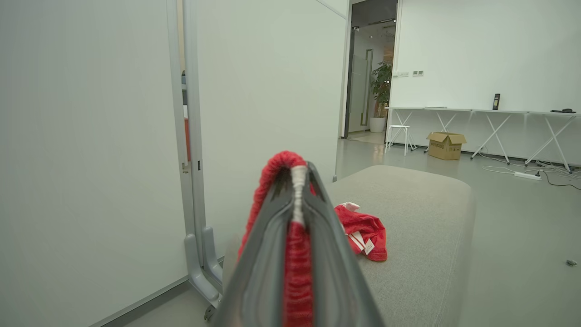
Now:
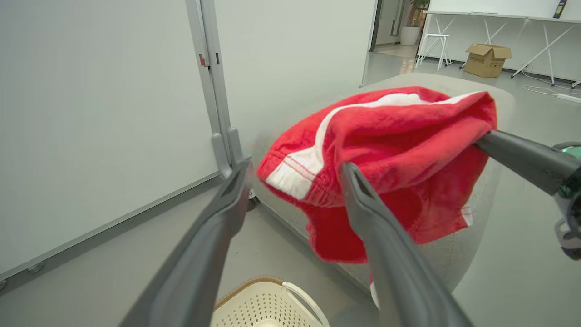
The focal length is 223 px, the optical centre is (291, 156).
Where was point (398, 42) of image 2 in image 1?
[368, 129]
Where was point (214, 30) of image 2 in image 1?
[197, 143]
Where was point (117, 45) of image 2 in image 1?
[105, 160]
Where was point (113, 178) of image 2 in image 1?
[74, 289]
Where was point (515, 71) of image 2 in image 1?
[473, 153]
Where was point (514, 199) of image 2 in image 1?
[492, 290]
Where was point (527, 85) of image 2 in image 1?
[486, 165]
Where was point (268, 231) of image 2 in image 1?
out of view
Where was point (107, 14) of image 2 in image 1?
[101, 135]
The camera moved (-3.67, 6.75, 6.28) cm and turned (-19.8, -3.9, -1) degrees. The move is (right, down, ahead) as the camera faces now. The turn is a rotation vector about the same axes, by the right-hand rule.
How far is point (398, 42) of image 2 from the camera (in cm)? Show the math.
Match in image 1: (368, 129)
Lens distortion: small
Without the rotation = (368, 129) rotated by (19.8, 3.9, 1) degrees = (397, 43)
Shift in x = 397 − 398 = -1 px, too small to triangulate
Depth ≈ 490.4 cm
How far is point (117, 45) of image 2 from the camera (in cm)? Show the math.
Match in image 1: (105, 160)
Lens distortion: too large to triangulate
Depth ≈ 51.0 cm
